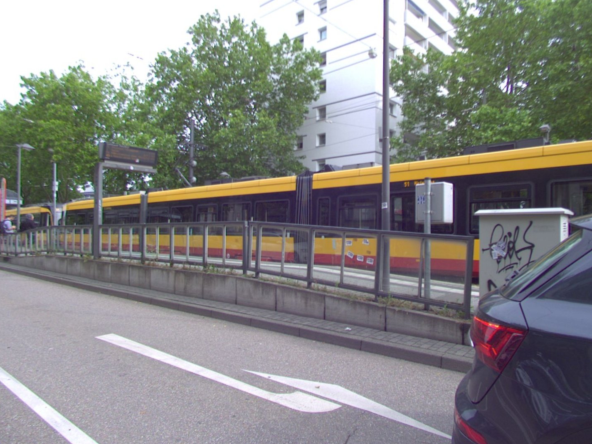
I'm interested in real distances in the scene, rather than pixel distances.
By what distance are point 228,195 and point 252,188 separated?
4.96 ft

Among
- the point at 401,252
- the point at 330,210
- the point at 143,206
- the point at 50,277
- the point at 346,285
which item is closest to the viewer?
the point at 346,285

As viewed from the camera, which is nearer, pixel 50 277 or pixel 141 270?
pixel 141 270

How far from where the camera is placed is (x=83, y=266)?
11.8 m

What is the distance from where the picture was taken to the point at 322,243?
44.2 ft

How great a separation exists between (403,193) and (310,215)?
11.8 ft

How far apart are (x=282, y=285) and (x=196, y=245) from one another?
12.4 m

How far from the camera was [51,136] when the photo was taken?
3884 cm

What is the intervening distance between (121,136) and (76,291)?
33860 mm

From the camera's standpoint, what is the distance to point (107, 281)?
10.7m

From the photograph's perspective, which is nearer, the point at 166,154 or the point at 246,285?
the point at 246,285

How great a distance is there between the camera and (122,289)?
9573 millimetres

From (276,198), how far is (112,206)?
1328 cm

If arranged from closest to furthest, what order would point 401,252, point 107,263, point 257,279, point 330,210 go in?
point 257,279, point 107,263, point 401,252, point 330,210

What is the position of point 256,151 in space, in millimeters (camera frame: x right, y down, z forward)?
(-3230, -5688, 34403)

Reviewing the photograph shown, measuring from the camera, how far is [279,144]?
115 feet

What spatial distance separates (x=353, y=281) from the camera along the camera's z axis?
21.3ft

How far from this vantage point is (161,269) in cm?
898

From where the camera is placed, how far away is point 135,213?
22475 millimetres

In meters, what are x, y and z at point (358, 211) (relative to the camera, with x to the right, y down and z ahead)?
(1.94, -0.30, 12.70)

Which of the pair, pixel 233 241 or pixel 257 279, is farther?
pixel 233 241

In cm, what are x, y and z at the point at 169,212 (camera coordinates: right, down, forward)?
(-738, -52, 2441)

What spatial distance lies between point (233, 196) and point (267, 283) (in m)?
10.2
